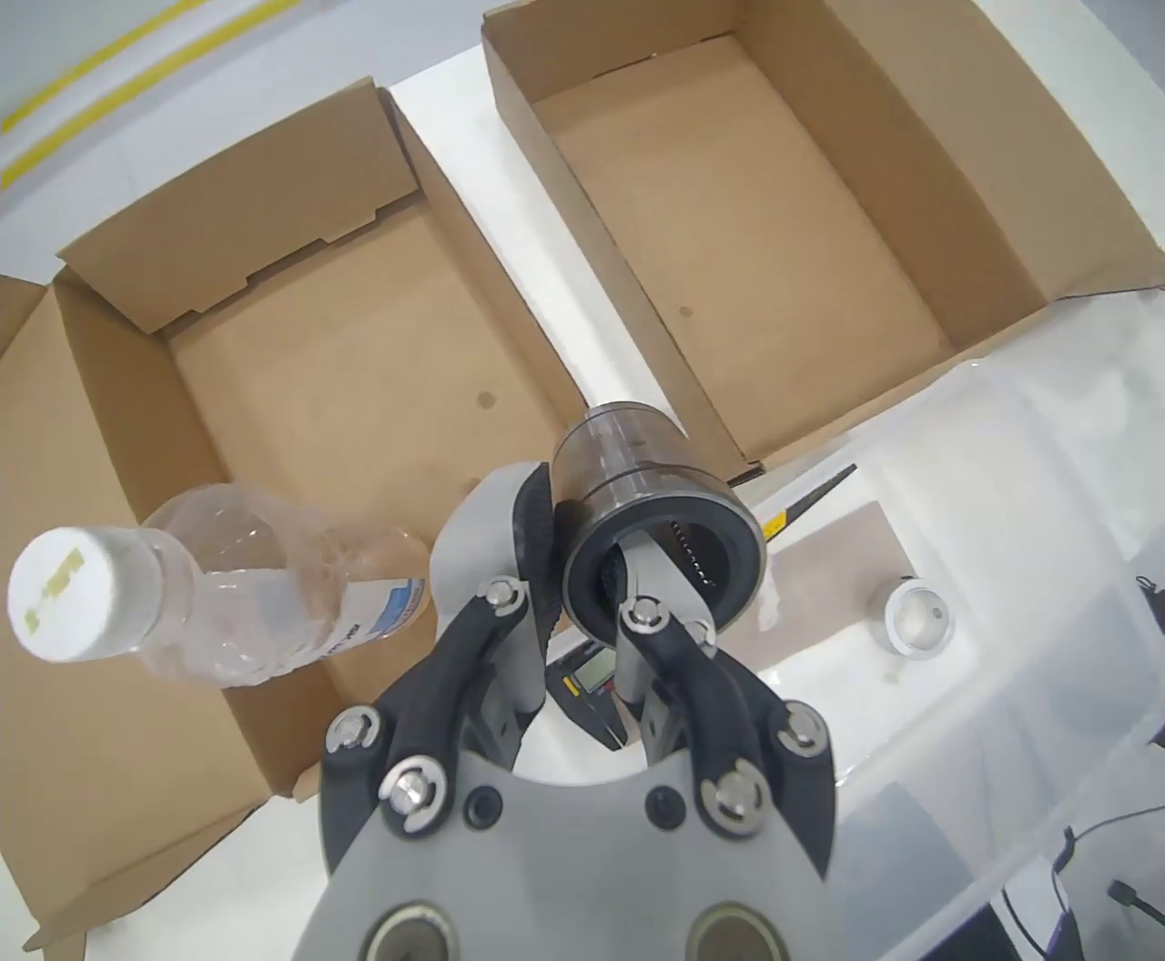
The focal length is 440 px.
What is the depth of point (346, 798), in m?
0.07
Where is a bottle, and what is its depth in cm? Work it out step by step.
Position in the image: (237, 585)
Endpoints: (205, 680), (235, 485)
Apparent size = sqrt((235 - 205)**2 + (680 - 485)**2) = 197 px
True size ~ 5.7 cm
Distance from the camera = focal length * true size / apparent size = 440 * 5.7 / 197 = 12.7 cm
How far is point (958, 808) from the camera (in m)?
0.26
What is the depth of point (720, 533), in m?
0.12
